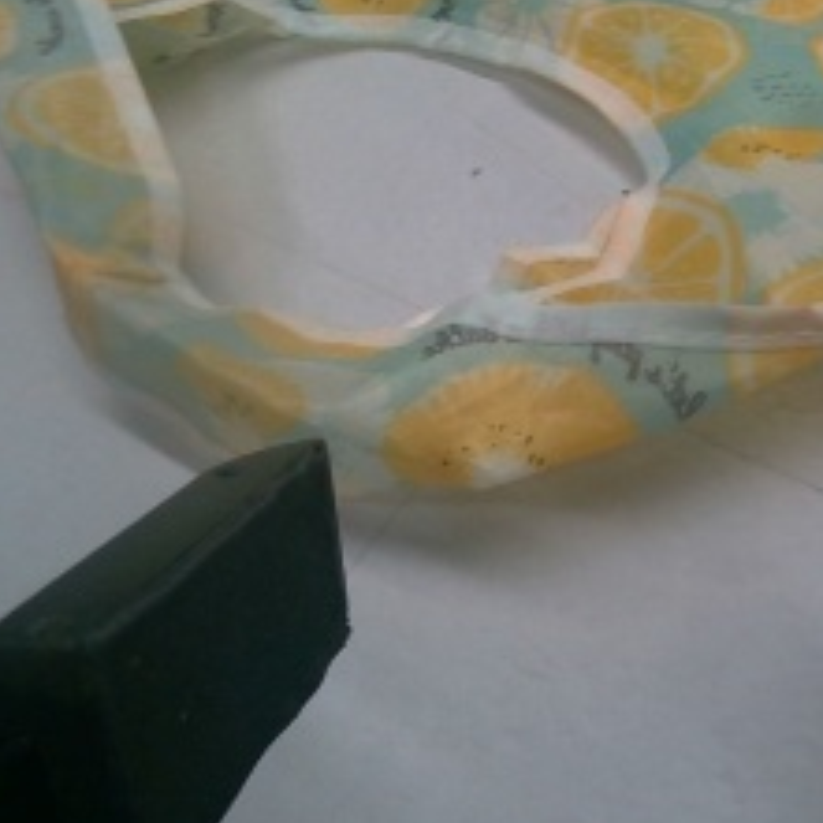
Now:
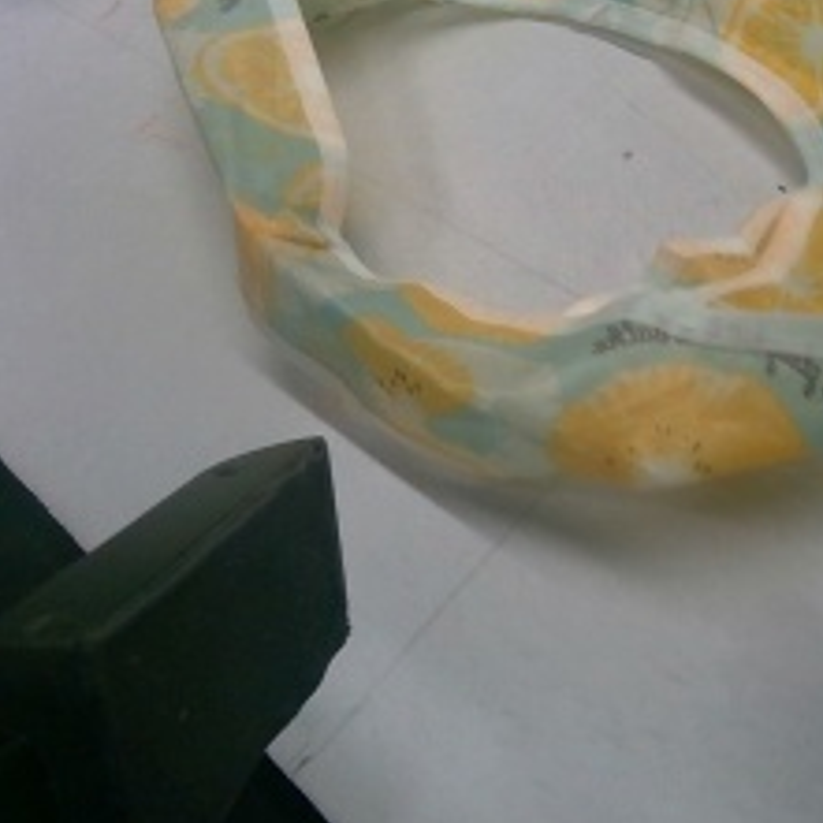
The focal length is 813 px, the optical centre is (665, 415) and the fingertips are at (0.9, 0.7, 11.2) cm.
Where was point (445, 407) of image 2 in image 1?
[277, 426]
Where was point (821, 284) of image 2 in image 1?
[657, 278]
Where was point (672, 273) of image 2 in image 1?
[513, 279]
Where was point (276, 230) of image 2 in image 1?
[98, 267]
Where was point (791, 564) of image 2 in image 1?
[644, 550]
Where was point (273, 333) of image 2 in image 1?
[109, 373]
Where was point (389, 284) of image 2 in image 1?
[222, 312]
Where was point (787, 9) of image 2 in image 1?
[618, 21]
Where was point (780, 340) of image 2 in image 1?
[604, 329]
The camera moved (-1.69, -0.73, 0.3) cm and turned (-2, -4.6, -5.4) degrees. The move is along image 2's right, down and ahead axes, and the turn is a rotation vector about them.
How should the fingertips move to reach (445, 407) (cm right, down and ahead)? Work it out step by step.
In image 1: (277, 426)
Lens distortion: small
Corrected for the turn = (277, 426) rotated by (2, 4.6, 5.4) degrees = (356, 365)
Shift in x = 356 - 445 = -89 px
Pixels from centre = 356 - 665 = -309 px
Depth = (focal length × move right - pixels from centre × move ahead) / shift = (813 × (-1.69) - (-309) × 0.3) / (-89) = (-1373.97 - (-92.7)) / (-89) = -1281.27 / (-89) = 14.4 cm
Right of the camera = (x - centre x) × depth / focal length = (445 - 665) × 14.4 / 813 = -3.9 cm
Down from the camera = (y - centre y) × depth / focal length = (407 - 415) × 14.4 / 813 = -0.1 cm
From the fingertips = (right, down, depth) - fingertips = (-3.9, -0.1, 14.4) - (0.9, 0.7, 11.2) = (-4.8, -0.8, 3.2) cm
Between the fingers? no
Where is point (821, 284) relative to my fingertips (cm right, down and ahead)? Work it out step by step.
In image 1: (657, 278)
Lens distortion: small
Corrected for the turn = (657, 278) rotated by (2, 4.6, 5.4) degrees = (737, 251)
Shift in x = 737 - 821 = -84 px
Pixels from centre = 737 - 665 = 72 px
Depth = (focal length × move right - pixels from centre × move ahead) / shift = (813 × (-1.69) - 72 × 0.3) / (-84) = (-1373.97 - 21.6) / (-84) = -1395.57 / (-84) = 16.6 cm
Right of the camera = (x - centre x) × depth / focal length = (821 - 665) × 16.6 / 813 = 3.2 cm
Down from the camera = (y - centre y) × depth / focal length = (284 - 415) × 16.6 / 813 = -2.7 cm
From the fingertips = (right, down, depth) - fingertips = (3.2, -2.7, 16.6) - (0.9, 0.7, 11.2) = (2.3, -3.4, 5.4) cm
Between the fingers? no
